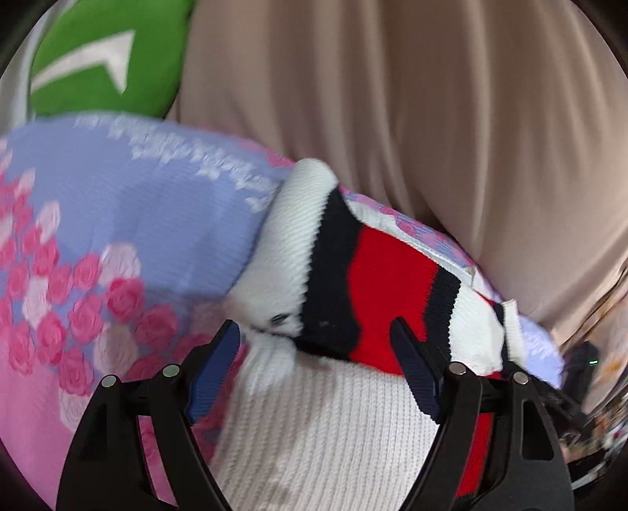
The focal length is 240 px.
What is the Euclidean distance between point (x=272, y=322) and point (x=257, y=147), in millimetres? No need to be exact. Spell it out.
two hundred seventy-seven millimetres
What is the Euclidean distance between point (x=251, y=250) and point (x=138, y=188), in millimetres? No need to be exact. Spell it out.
one hundred twenty-four millimetres
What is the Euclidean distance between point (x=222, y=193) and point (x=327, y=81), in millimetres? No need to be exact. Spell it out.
two hundred one millimetres
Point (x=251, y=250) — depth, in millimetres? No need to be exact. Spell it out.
one hundred ninety-seven millimetres
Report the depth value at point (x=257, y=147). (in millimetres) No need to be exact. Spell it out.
three hundred thirty-five millimetres
